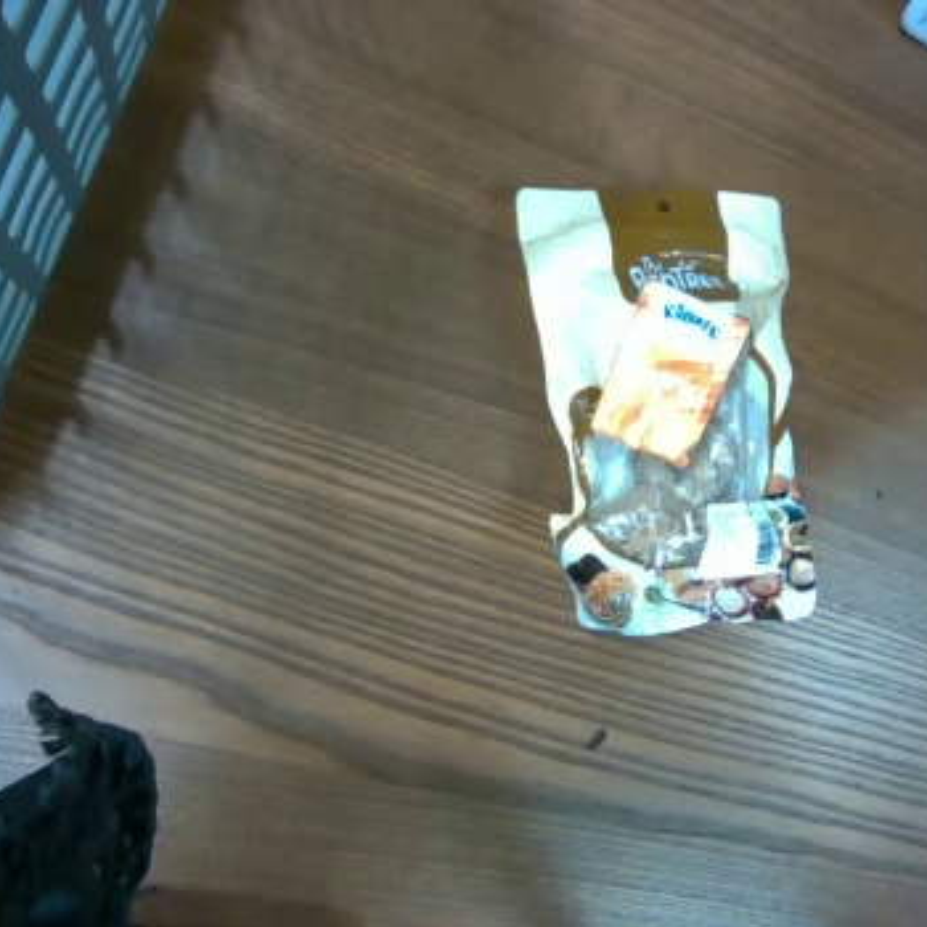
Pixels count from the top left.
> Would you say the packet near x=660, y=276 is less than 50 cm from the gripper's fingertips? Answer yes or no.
Yes
